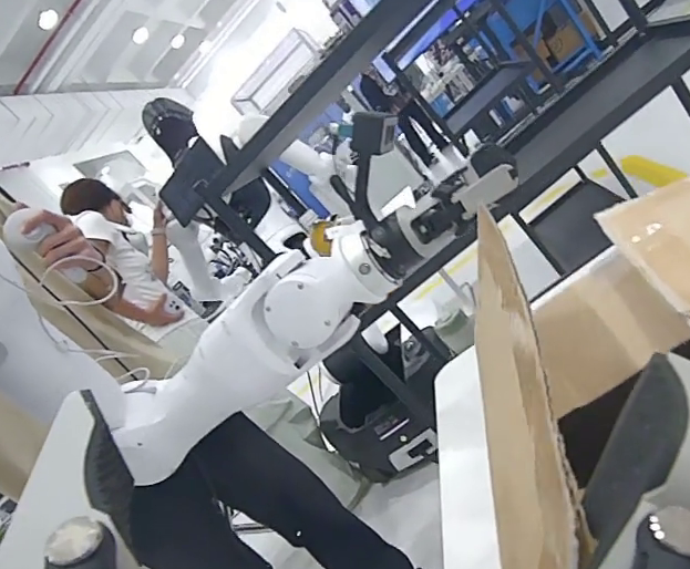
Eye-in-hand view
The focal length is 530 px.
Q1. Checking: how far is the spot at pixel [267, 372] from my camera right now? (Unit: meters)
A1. Roughly 0.582 meters from the viewpoint.

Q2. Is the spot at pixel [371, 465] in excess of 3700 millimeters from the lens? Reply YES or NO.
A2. NO

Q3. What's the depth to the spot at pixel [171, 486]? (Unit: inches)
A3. Roughly 36.1 inches.

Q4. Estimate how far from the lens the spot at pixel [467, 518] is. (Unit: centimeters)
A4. It's roughly 48.8 centimeters from the lens.

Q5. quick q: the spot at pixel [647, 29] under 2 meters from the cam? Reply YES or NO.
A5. YES

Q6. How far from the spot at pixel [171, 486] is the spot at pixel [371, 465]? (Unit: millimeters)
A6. roughly 877 millimeters

